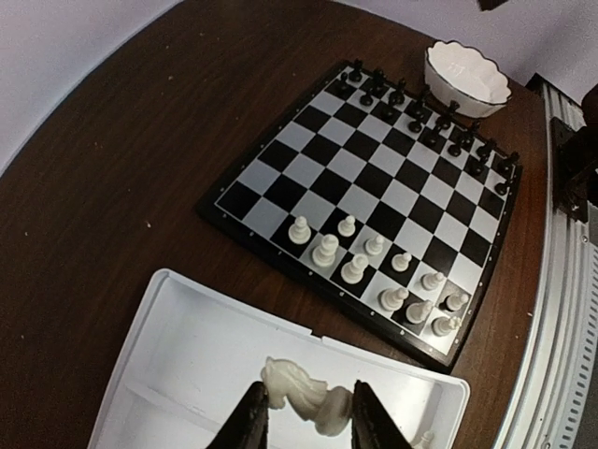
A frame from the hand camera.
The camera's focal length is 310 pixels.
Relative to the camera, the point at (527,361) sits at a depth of twenty-six centimetres.
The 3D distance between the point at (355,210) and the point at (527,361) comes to twenty-five centimetres.
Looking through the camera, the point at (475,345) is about twenty-seven centimetres away.
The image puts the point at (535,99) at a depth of forty-three centimetres.
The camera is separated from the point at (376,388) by twenty-five centimetres.
